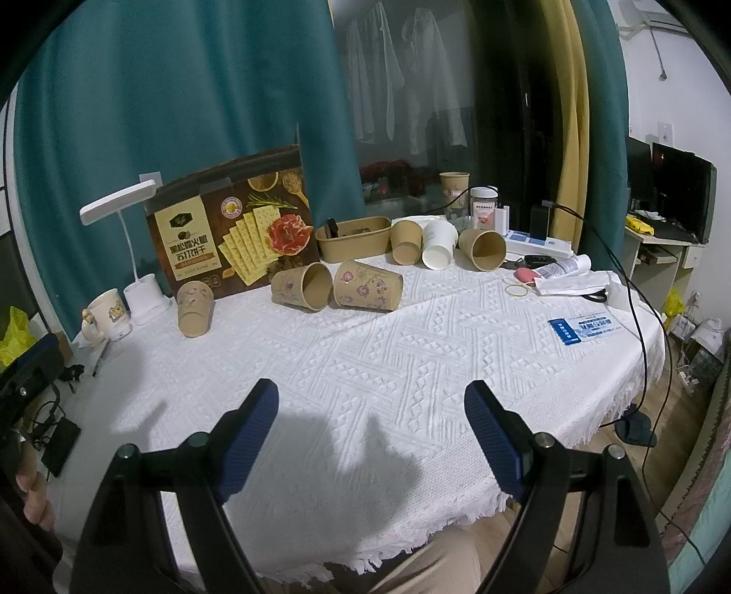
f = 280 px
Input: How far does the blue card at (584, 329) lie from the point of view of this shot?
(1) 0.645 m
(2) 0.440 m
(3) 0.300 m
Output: 3
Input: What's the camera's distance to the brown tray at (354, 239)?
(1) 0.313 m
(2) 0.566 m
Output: 2
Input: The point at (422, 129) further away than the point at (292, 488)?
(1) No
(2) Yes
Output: 2
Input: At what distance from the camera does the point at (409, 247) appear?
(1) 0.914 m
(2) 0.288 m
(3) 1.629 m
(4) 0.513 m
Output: 4
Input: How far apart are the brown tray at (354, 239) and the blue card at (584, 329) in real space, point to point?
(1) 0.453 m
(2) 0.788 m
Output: 1
